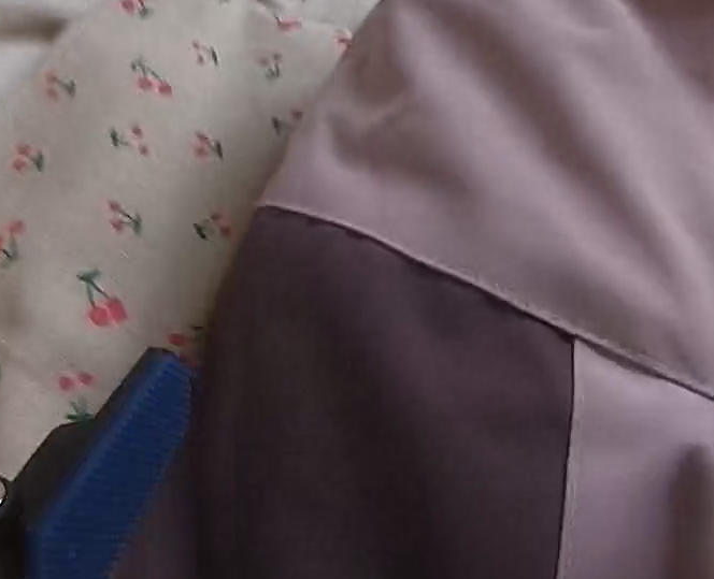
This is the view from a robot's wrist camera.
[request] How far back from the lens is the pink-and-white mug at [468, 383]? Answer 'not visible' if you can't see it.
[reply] not visible
[request] How far from the camera would you say the cherry-print bedsheet at [80, 204] is? Answer 'not visible' if you can't see it.
[reply] 19.7 cm
